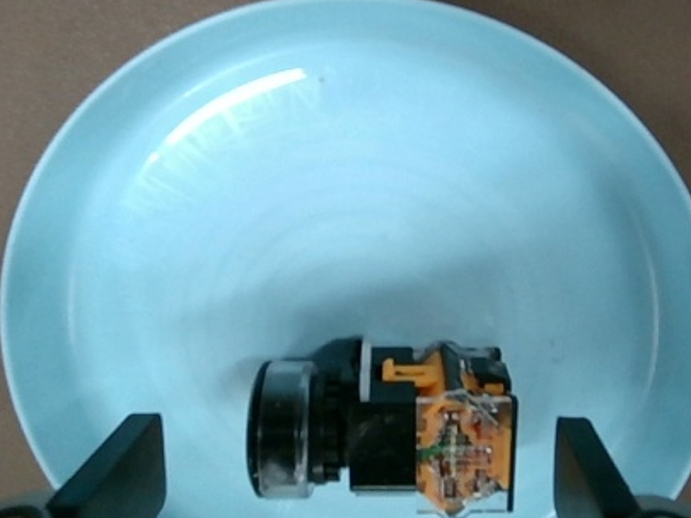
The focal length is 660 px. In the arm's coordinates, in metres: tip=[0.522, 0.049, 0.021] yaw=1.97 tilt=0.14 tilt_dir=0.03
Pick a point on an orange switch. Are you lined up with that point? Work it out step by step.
Orange switch: at (413, 443)
Going straight down, the gripper lands at: (359, 452)
Error right in the picture ≈ 0.013 m
Error up in the picture ≈ 0.003 m
Picture right, in the arm's axes = (cos(yaw), sin(yaw)) = (cos(1.97), sin(1.97)) = (-0.389, 0.921)
Picture up, in the arm's axes = (-sin(yaw), cos(yaw)) = (-0.921, -0.389)
Move = error right · picture right + error up · picture up = 0.013 · (-0.389, 0.921) + 0.003 · (-0.921, -0.389) = (-0.008, 0.011) m
New position = tip + move = (0.522, 0.049) + (-0.008, 0.011) = (0.514, 0.060) m
Length of the move = √((-0.008)² + 0.011²) = 0.014 m
Lined up (within 0.02 m)? 0.014 < 0.02, so yes
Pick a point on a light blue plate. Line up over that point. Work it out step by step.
Light blue plate: at (362, 179)
Going straight down, the gripper lands at: (359, 452)
Error right in the picture ≈ 0.000 m
Error up in the picture ≈ 0.064 m
Picture right, in the arm's axes = (cos(yaw), sin(yaw)) = (cos(1.97), sin(1.97)) = (-0.389, 0.921)
Picture up, in the arm's axes = (-sin(yaw), cos(yaw)) = (-0.921, -0.389)
Move = error right · picture right + error up · picture up = 0.000 · (-0.389, 0.921) + 0.064 · (-0.921, -0.389) = (-0.059, -0.025) m
New position = tip + move = (0.522, 0.049) + (-0.059, -0.025) = (0.463, 0.024) m
Length of the move = √((-0.059)² + (-0.025)²) = 0.064 m
Already lined up (within 0.02 m)? 0.064 ≥ 0.02, so no
